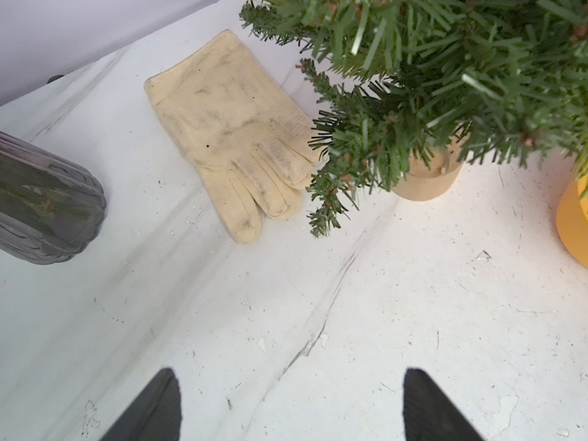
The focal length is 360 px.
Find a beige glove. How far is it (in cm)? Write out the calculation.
Location: (238, 128)
Opposite edges: (193, 163), (292, 102)
Size in the image = √((292 - 193)² + (163 - 102)²) = 116 px
True size ≈ 12.8 cm
Distance from the camera = focal length · true size / size in the image = 360 · 12.8 / 116 = 39.7 cm
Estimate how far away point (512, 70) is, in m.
0.109
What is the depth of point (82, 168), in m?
0.390
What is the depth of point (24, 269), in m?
0.392
